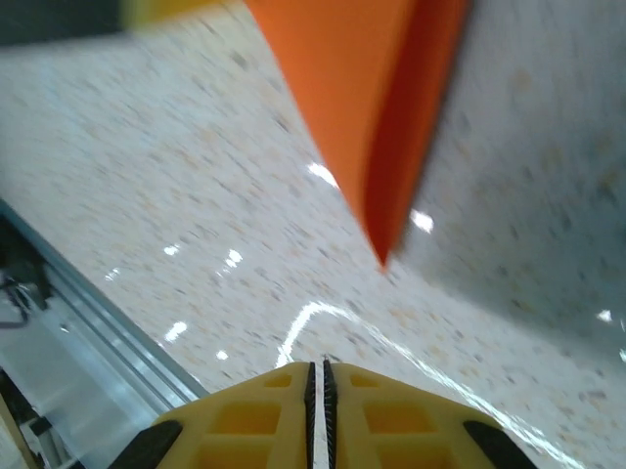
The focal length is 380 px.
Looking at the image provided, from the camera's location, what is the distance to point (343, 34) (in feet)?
0.301

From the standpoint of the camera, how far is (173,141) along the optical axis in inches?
6.15

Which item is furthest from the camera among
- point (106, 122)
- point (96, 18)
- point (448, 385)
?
point (106, 122)

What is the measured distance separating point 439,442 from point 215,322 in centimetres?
15.2

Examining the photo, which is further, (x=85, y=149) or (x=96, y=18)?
(x=85, y=149)

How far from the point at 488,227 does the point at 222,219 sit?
0.335ft

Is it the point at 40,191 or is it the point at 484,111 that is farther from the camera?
the point at 40,191

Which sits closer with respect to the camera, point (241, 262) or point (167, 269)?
point (241, 262)

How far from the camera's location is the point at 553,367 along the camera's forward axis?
3.85 inches

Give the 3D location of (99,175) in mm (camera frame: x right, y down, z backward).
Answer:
(-118, -34, -208)

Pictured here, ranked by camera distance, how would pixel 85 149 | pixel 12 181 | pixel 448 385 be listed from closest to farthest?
pixel 448 385, pixel 85 149, pixel 12 181

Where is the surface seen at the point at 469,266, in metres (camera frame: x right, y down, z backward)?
(0.041, 0.007, -0.101)

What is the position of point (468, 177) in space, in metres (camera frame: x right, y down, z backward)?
(0.037, -0.015, -0.092)

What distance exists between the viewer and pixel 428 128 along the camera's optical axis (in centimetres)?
9.2

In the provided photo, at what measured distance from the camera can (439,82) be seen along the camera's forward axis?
86 mm

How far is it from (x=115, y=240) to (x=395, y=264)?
182 mm

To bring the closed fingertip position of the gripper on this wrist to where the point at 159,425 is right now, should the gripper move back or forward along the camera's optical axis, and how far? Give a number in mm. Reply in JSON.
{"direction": "back", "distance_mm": 31}

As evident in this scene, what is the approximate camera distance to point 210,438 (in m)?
0.058

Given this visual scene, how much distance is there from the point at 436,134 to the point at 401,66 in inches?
0.72

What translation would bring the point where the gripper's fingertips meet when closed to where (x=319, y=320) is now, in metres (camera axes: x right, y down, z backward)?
(0.000, -0.003, -0.052)

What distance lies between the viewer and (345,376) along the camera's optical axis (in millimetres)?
79

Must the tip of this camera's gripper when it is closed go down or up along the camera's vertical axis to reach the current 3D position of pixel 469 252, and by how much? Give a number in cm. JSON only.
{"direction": "up", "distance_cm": 3.1}

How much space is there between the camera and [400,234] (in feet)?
0.358

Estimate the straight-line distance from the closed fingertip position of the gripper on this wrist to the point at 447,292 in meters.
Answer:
0.044

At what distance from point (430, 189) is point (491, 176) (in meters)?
0.015

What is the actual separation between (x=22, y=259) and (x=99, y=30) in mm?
342

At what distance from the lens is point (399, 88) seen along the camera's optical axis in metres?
0.088
